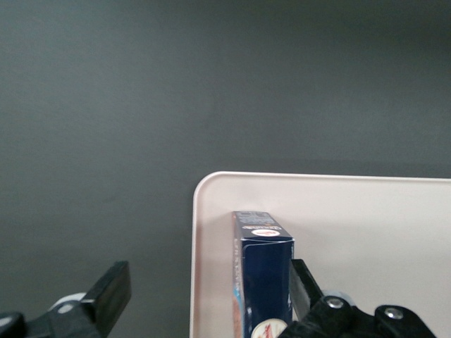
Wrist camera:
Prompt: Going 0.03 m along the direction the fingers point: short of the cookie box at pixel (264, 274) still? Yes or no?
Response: No.

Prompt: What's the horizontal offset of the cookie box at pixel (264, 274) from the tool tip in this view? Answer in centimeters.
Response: 3.7 cm right.

